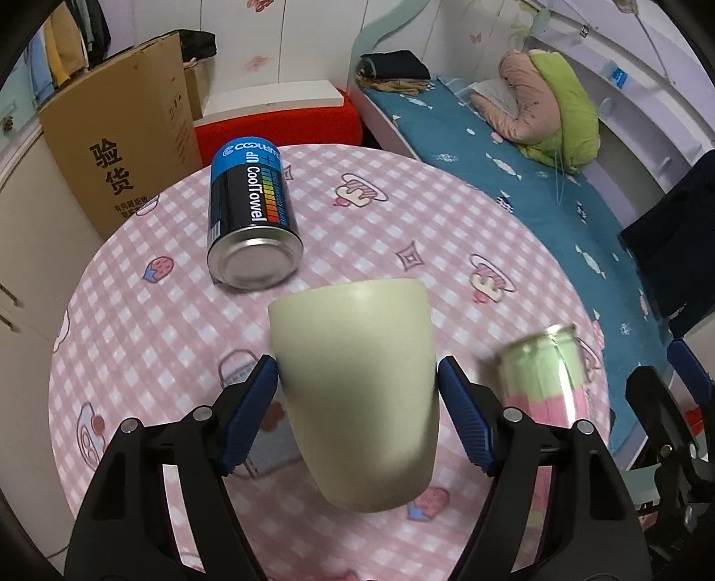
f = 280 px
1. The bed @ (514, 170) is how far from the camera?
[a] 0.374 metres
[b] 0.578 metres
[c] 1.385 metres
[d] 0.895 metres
[d]
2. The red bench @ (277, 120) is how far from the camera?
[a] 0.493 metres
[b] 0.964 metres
[b]
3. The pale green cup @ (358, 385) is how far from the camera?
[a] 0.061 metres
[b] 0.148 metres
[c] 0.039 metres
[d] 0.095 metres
[d]
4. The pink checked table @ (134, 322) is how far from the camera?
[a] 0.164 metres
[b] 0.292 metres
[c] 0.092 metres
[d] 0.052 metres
[a]
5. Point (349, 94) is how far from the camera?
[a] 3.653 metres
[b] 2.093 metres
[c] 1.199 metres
[c]
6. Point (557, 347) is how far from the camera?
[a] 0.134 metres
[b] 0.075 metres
[a]
